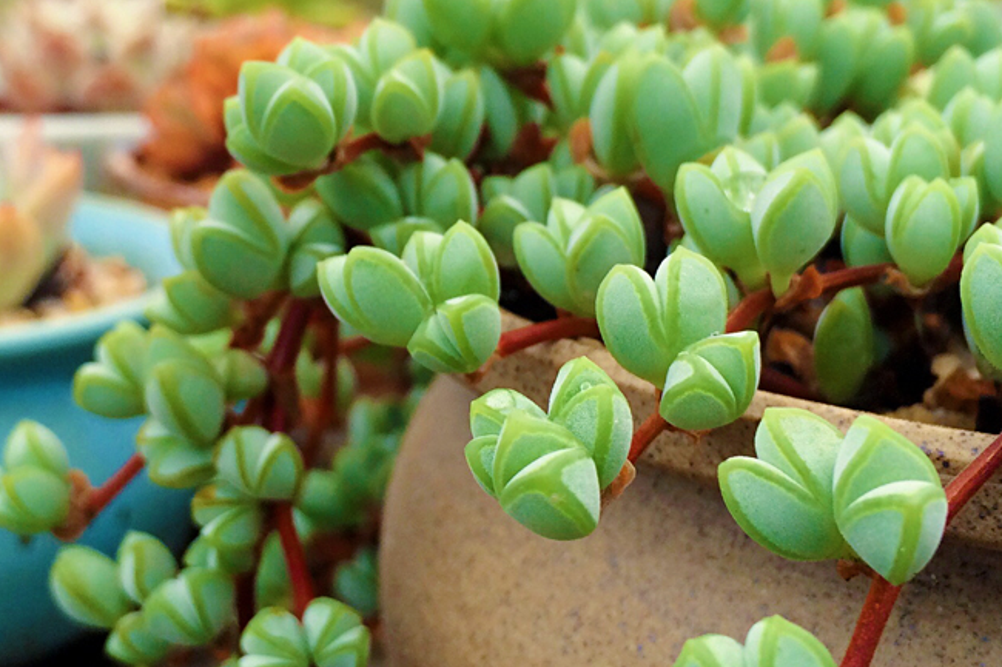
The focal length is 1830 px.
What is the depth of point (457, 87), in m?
0.253
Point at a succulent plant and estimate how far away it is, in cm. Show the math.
Location: (208, 93)
Edges: (148, 171), (275, 10)
Span in the image = sqrt((275 - 148)^2 + (171 - 10)^2) = 205 px
Real span ≈ 4.4 cm
Depth = focal length * real span / span in the image = 1830 * 4.4 / 205 = 39.3 cm
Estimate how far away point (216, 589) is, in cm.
25.4
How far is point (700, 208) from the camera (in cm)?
23.0
